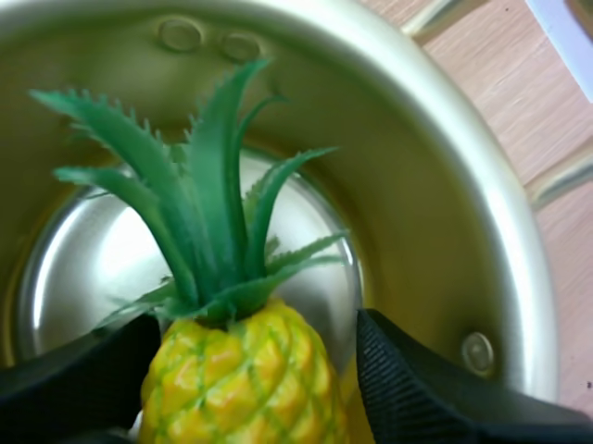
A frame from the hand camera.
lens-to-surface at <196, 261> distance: 8.8 cm
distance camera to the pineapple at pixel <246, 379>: 7.5 cm
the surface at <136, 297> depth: 13.8 cm
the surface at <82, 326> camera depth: 13.5 cm
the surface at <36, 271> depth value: 13.2 cm
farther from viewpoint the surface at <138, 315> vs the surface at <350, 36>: The surface at <138, 315>
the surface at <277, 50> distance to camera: 8.7 cm
